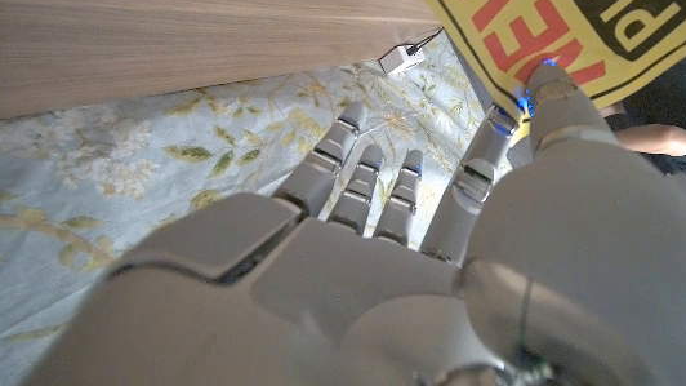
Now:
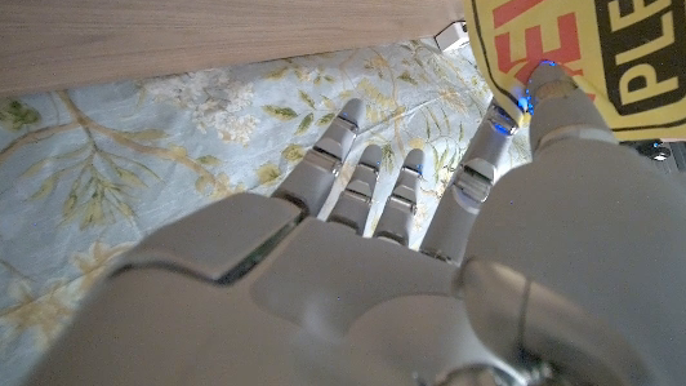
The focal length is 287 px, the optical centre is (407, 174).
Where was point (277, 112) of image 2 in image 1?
[185, 154]
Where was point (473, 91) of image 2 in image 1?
[421, 114]
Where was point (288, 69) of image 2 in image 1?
[200, 101]
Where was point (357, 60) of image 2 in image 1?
[290, 87]
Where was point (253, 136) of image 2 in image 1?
[150, 185]
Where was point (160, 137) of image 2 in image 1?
[1, 199]
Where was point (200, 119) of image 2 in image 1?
[69, 171]
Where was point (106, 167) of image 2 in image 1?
out of view
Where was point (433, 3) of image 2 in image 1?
[372, 28]
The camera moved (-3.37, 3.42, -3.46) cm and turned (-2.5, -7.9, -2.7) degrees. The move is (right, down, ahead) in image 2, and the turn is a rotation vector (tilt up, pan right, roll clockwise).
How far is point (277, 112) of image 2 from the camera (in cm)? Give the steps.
In image 1: (185, 154)
Lens distortion: small
Without the rotation = (185, 154) rotated by (2.5, 7.9, 2.7) degrees = (243, 135)
Parallax in x = 243 - 277 = -34 px
Pixels from centre = 243 - 407 = -164 px
Depth = (focal length * move right - pixels from centre * move ahead) / parallax = (287 * (-3.37) - (-164) * (-3.46)) / (-34) = (-967.19 - 567.44) / (-34) = -1534.63 / (-34) = 45.1 cm
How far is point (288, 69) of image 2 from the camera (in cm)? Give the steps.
In image 1: (200, 101)
Lens distortion: small, but non-square pixels can throw off triangulation
Estimated depth ~ 47.8 cm
